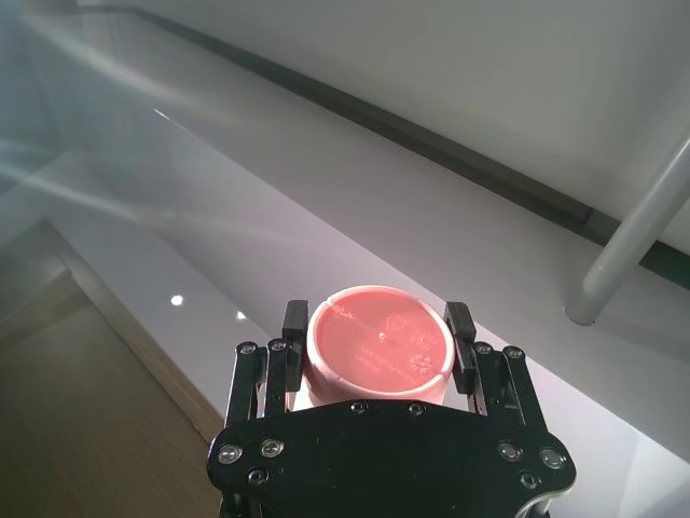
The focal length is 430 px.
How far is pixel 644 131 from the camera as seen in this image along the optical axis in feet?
2.25

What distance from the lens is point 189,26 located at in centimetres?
146.2

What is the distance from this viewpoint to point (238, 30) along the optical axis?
4.222 feet

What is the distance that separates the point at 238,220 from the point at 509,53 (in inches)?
26.70

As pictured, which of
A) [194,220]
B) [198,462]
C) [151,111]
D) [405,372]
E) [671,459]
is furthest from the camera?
[194,220]

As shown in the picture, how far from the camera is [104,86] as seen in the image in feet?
4.09

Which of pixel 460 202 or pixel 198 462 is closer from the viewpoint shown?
pixel 460 202

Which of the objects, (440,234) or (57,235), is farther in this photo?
(57,235)

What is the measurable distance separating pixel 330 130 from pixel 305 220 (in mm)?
358

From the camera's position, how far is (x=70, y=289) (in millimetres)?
1341

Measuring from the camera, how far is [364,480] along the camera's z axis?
3.81 inches

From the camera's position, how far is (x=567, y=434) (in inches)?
24.26

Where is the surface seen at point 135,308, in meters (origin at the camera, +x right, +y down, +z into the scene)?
(-0.651, 0.136, 1.297)

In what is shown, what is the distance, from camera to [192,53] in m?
1.41

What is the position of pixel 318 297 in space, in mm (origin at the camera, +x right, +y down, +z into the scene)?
(-64, 74, 938)

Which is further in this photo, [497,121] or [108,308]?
[108,308]

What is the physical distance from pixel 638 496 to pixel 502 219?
20.05 inches

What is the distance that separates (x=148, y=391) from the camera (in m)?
1.12

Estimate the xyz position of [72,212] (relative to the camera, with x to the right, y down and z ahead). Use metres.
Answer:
(-1.047, -0.197, 1.605)

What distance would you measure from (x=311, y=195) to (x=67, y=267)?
3.383 ft

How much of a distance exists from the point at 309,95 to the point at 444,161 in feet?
1.55

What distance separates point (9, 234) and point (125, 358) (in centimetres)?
76.0

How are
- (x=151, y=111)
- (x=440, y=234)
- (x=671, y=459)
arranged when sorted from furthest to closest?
(x=151, y=111), (x=440, y=234), (x=671, y=459)
